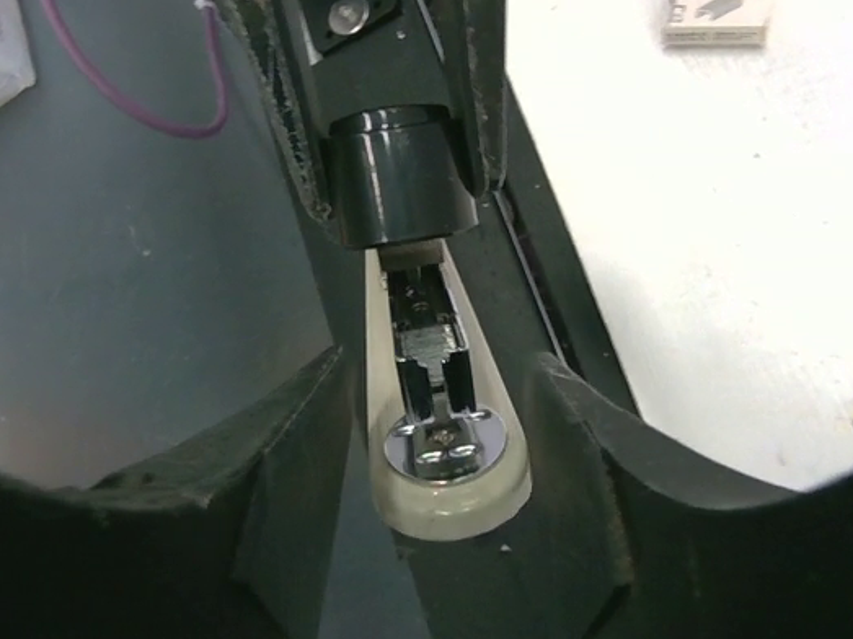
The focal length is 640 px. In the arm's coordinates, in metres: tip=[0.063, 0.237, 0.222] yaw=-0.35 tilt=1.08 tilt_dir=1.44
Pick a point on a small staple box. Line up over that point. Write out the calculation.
Small staple box: pixel (711, 13)
Going straight down, the gripper lands at: (437, 362)
Offset right in the picture ≈ 0.071 m
Offset up in the picture ≈ 0.192 m
Picture right, in the arm's axes = (cos(yaw), sin(yaw)) = (cos(-0.35), sin(-0.35)) = (0.939, -0.343)
Picture up, in the arm's axes = (-sin(yaw), cos(yaw)) = (0.343, 0.939)
Move = offset right × picture right + offset up × picture up = 0.071 × (0.939, -0.343) + 0.192 × (0.343, 0.939) = (0.133, 0.156) m
New position = tip + move = (0.063, 0.237) + (0.133, 0.156) = (0.196, 0.393) m
Distance to move = √(0.133² + 0.156²) = 0.205 m
Lined up already (within 0.02 m)? 0.205 ≥ 0.02, so no
